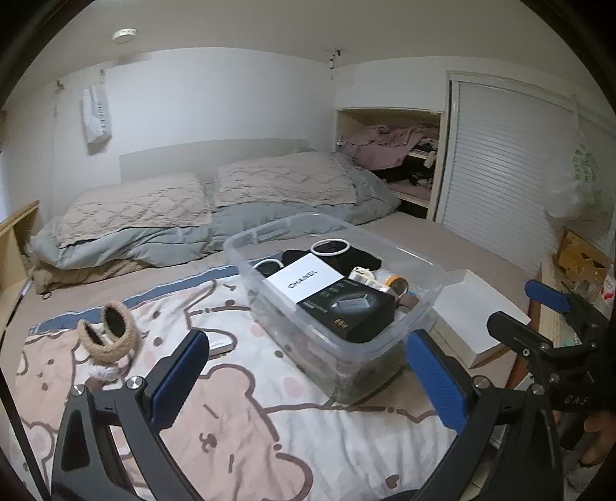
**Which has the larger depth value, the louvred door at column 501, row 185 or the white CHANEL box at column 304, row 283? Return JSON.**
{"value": "louvred door"}

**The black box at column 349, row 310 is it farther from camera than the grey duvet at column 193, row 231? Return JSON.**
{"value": false}

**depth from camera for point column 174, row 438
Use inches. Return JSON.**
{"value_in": 10.2}

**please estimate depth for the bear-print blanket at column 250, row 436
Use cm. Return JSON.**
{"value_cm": 29.3}

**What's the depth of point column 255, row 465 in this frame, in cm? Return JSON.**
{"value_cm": 24.6}

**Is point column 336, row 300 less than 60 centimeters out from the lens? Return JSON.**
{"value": true}

